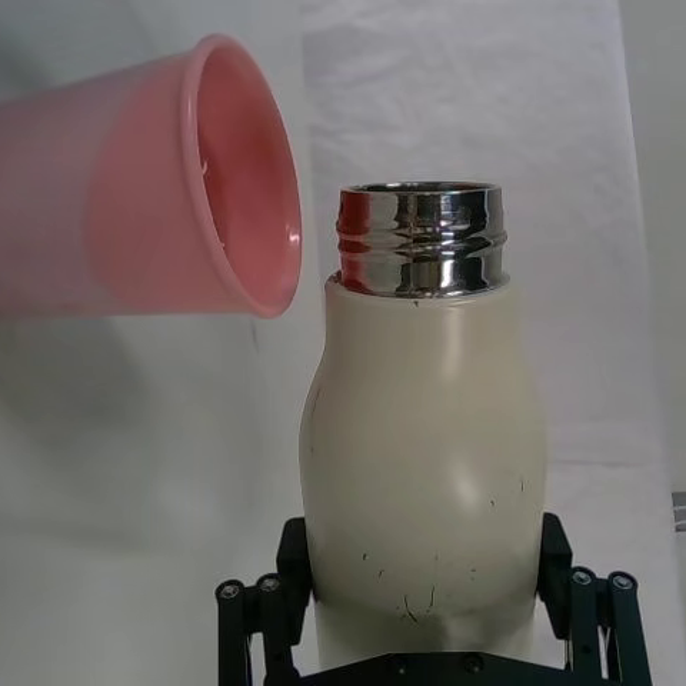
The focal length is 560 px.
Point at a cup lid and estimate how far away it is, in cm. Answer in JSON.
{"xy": [155, 187], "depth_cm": 11.1}
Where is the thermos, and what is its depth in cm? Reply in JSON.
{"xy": [423, 445], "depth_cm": 13.1}
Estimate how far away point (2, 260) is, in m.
0.125
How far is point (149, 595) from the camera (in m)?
0.215
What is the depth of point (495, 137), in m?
0.548
